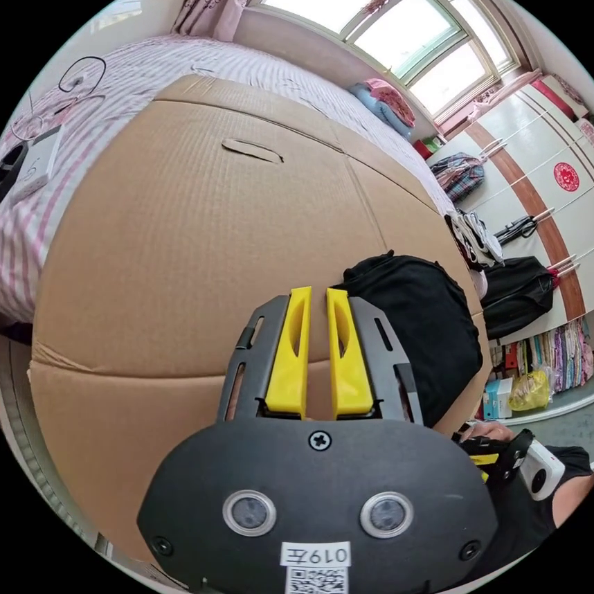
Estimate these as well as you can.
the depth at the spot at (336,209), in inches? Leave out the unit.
13.6
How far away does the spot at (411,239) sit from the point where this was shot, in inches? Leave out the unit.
18.6
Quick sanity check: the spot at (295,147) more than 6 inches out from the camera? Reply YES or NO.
YES.
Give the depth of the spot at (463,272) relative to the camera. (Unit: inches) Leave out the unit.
25.9
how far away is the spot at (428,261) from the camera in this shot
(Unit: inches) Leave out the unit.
18.1
